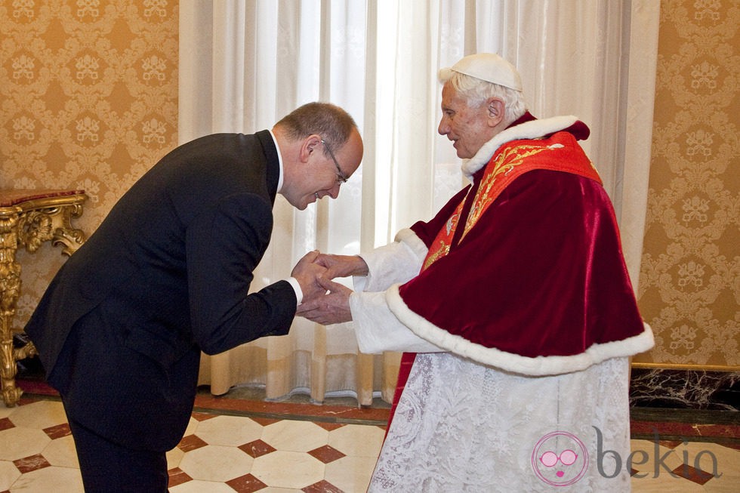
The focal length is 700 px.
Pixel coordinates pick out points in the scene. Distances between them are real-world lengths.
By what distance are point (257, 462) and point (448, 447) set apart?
59.6 inches

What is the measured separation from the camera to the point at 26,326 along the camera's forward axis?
6.16 feet

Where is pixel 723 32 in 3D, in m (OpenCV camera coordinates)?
(1.92, -1.16, 3.80)

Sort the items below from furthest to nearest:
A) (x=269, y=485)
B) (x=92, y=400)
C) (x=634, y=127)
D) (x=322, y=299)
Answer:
(x=634, y=127) > (x=269, y=485) > (x=322, y=299) > (x=92, y=400)

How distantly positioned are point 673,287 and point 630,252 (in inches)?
18.0

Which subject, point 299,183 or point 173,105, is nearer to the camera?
point 299,183

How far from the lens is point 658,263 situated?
3.97 m

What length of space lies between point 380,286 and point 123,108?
2401 millimetres

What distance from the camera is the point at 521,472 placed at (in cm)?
187

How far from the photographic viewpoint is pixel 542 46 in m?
3.72

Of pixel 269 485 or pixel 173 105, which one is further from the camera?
pixel 173 105

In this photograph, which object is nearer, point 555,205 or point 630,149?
point 555,205

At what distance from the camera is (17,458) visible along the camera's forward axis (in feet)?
10.2

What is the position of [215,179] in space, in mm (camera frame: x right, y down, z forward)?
(-355, -154, 1608)

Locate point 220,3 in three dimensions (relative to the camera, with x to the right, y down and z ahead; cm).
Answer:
(-80, -130, 376)

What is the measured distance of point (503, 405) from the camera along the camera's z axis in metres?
1.89

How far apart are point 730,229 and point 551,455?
2.65 metres

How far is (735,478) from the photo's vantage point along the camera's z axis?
3098 millimetres

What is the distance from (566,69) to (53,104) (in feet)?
9.59

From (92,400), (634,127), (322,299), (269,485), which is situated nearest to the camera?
(92,400)

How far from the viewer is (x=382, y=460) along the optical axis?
1.95 metres

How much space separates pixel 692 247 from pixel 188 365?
124 inches

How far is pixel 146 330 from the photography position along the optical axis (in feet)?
5.49
